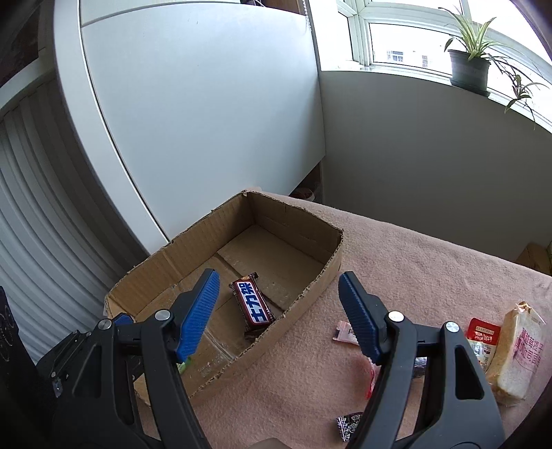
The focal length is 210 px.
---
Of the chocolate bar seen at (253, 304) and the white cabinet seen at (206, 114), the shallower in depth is the chocolate bar.
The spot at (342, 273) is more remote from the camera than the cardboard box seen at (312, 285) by 7.2 cm.
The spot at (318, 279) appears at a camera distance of 17.5 cm.
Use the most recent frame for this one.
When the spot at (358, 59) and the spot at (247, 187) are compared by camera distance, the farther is the spot at (358, 59).
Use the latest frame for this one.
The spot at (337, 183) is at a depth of 79.8 cm.
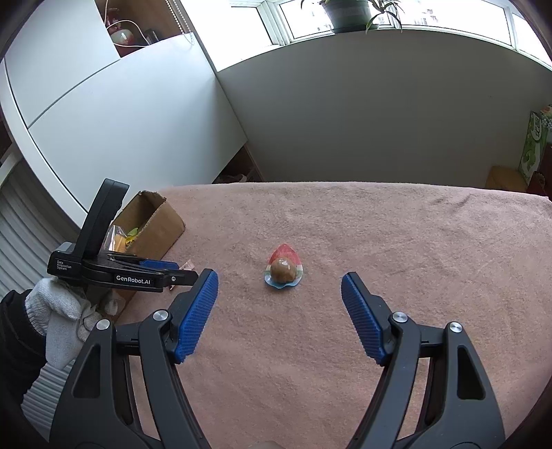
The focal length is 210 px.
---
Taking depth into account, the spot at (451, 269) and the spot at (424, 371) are 9.5 cm apart.
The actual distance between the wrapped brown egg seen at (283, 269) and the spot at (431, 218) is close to 17.0 cm.
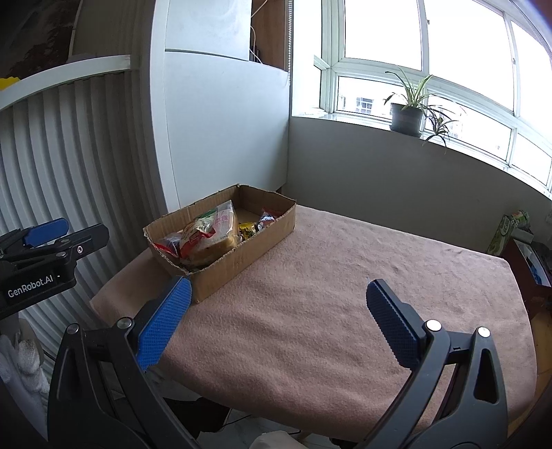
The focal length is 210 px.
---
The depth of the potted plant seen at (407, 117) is 63.9 cm.
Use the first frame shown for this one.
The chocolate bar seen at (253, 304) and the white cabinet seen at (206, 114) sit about 29.3 cm from each other.
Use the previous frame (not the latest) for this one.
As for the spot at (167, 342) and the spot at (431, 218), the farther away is the spot at (431, 218).
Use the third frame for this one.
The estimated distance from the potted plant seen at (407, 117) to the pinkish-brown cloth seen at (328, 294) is 74.2 cm.
